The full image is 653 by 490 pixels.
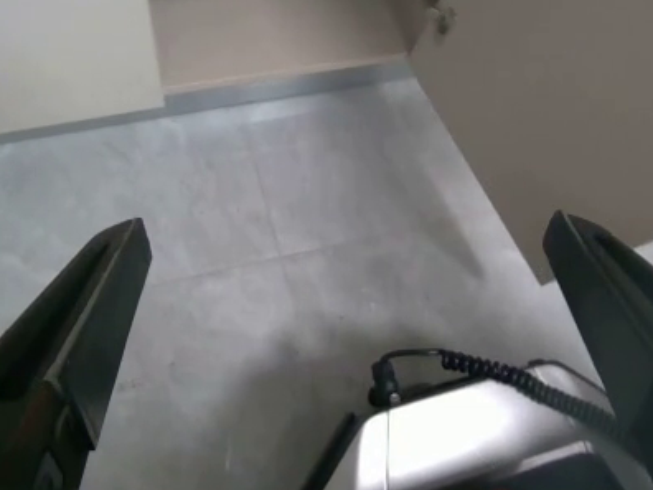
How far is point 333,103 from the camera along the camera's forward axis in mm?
879

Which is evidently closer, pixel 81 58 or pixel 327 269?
pixel 81 58

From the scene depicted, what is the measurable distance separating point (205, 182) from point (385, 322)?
342mm

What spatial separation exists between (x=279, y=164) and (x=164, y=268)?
0.237 meters

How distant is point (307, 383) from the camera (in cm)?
76.2

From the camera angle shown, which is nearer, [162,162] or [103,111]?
[103,111]

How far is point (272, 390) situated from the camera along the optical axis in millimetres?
749

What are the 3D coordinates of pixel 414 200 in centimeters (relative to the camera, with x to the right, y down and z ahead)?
(14.0, -7.1, 86.6)

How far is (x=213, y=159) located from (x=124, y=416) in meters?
0.389

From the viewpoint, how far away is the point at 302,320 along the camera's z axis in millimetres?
783

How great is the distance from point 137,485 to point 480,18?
72.2 cm

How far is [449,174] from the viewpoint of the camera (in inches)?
35.02

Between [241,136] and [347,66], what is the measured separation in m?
0.199

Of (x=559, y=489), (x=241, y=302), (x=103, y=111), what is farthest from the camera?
(x=241, y=302)

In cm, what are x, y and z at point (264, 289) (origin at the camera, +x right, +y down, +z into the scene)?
(-9.1, 6.5, 78.3)

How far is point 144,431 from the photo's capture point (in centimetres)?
70.3

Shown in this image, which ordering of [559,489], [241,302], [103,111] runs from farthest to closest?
[241,302], [103,111], [559,489]

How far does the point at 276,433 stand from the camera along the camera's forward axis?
0.737m

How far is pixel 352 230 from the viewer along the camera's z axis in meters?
0.833

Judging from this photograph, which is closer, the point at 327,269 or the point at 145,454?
the point at 145,454

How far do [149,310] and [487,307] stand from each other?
20.11 inches

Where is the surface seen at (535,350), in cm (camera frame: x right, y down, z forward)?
(32.5, 16.5, 84.4)

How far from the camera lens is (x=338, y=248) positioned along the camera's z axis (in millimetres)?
822
